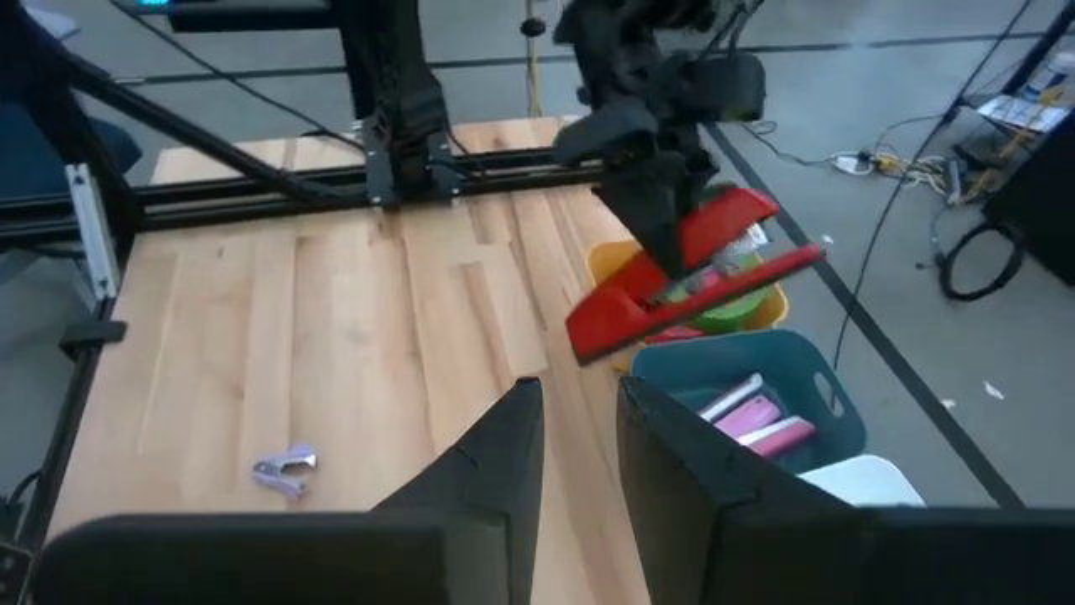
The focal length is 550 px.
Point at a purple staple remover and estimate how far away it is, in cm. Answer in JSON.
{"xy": [299, 456], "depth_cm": 51.0}
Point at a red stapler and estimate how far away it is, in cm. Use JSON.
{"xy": [617, 316], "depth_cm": 39.8}
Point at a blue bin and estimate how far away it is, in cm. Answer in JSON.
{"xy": [692, 368], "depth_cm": 56.9}
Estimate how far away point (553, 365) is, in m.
0.61
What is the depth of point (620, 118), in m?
0.30
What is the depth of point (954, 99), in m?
2.61
